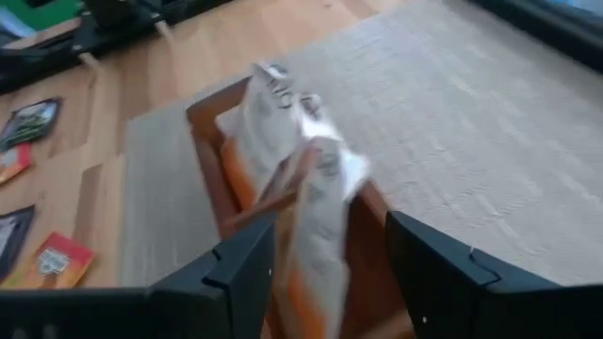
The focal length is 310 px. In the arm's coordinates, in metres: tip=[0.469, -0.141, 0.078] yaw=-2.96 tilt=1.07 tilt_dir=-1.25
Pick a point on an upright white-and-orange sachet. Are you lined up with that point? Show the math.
Upright white-and-orange sachet: pixel (316, 212)
Where the gripper would land, going straight down: (360, 285)
Offset right in the picture ~ -0.011 m
Offset up in the picture ~ 0.014 m
Picture right, in the arm's axes = (cos(yaw), sin(yaw)) = (cos(-2.96), sin(-2.96)) = (-0.984, -0.181)
Picture up, in the arm's axes = (-sin(yaw), cos(yaw)) = (0.181, -0.984)
Move = offset right * picture right + offset up * picture up = -0.011 * (-0.984, -0.181) + 0.014 * (0.181, -0.984) = (0.013, -0.012) m
Target = tip + move = (0.469, -0.141) + (0.013, -0.012) = (0.482, -0.153) m
Distance to move = sqrt(0.013**2 + (-0.012)**2) = 0.018 m
Lined up (within 0.02 m)? 0.018 < 0.02, so yes
